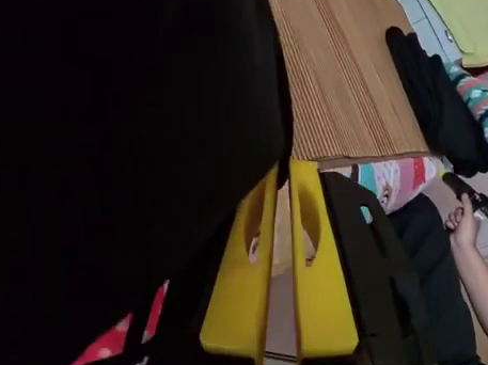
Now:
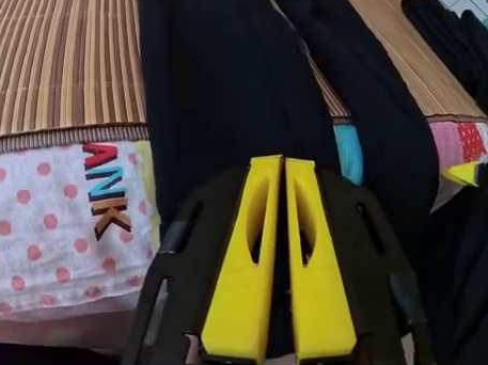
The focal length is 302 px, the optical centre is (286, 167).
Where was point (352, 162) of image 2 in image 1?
hidden
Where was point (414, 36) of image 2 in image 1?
[392, 69]
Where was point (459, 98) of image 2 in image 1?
[415, 135]
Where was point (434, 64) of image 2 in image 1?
[402, 100]
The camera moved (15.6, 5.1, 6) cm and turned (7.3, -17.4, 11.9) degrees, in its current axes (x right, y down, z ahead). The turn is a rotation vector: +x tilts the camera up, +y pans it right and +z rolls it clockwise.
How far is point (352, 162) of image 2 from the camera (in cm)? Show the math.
Same point in image 1: hidden, so can't triangulate
Depth ~ 26.5 cm
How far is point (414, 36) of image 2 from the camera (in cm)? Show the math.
Same point in image 1: (392, 69)
Lens distortion: too large to triangulate
Depth ~ 61.0 cm
